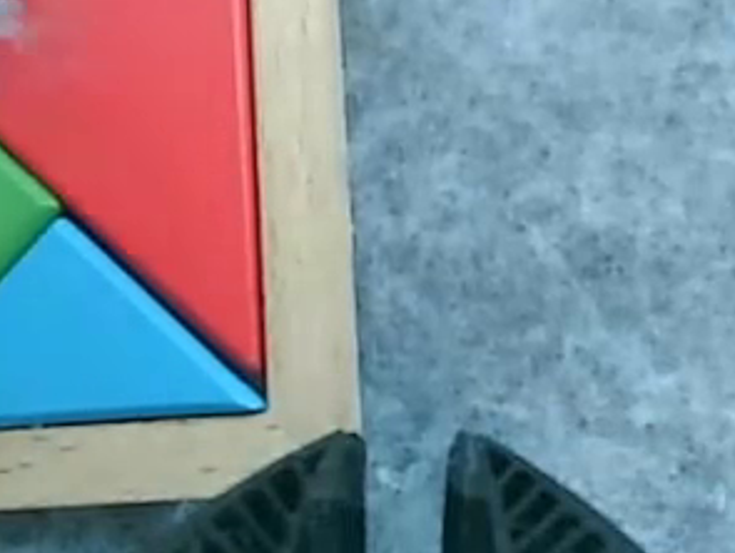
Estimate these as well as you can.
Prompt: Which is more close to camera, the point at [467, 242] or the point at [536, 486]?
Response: The point at [536, 486]

